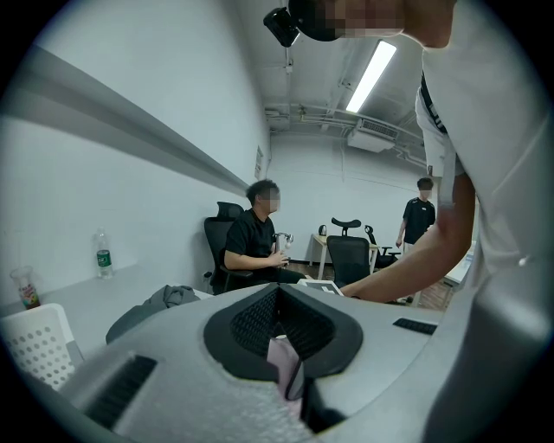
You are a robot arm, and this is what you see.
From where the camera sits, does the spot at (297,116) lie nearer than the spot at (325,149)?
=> Yep.
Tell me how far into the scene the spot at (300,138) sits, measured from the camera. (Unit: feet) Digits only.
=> 9.0
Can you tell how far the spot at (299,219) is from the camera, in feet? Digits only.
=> 9.3
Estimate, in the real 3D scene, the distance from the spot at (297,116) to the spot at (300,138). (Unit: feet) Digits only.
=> 2.1
